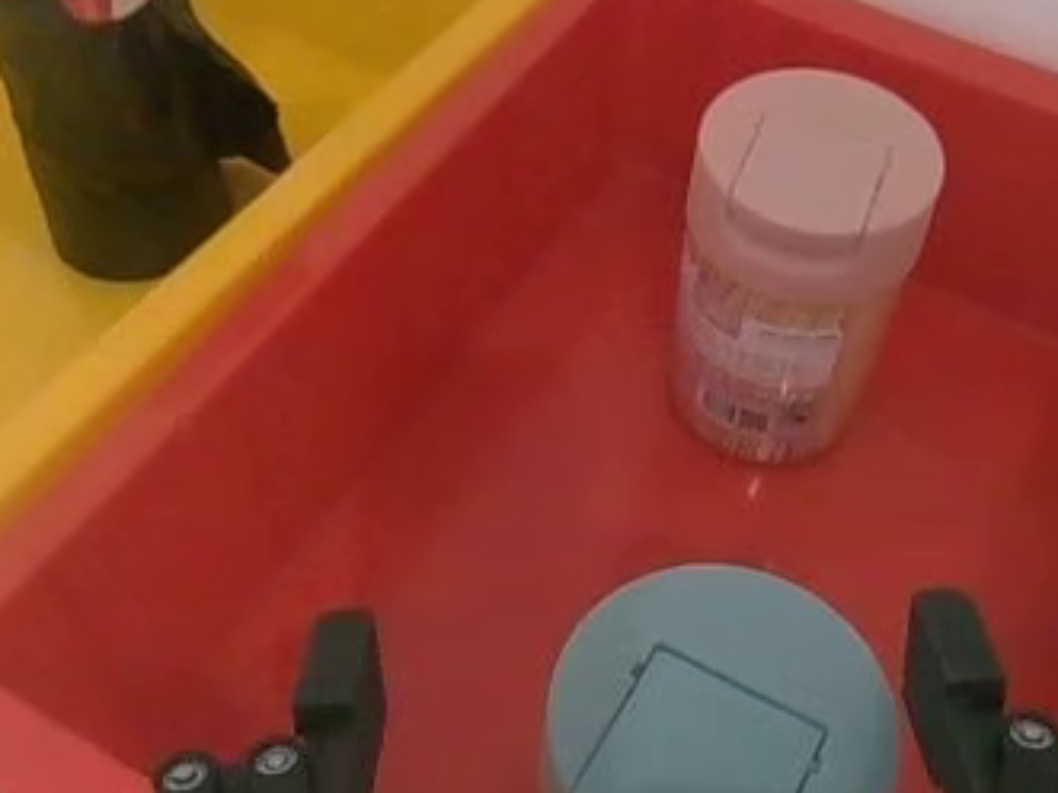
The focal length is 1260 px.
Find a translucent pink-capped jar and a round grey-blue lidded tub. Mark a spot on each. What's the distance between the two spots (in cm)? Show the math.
Translucent pink-capped jar: pixel (797, 257), depth ~ 24.4 cm
Round grey-blue lidded tub: pixel (717, 769), depth ~ 16.9 cm
Offset across the image ~ 7.9 cm
Depth offset = 24.4 - 16.9 = 7.5 cm
Distance = sqrt(offset across the image**2 + depth offset**2) = sqrt(7.9**2 + 7.5**2) = 10.9 cm
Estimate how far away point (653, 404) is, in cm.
31.1
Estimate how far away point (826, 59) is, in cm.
30.9
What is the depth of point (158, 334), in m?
0.229
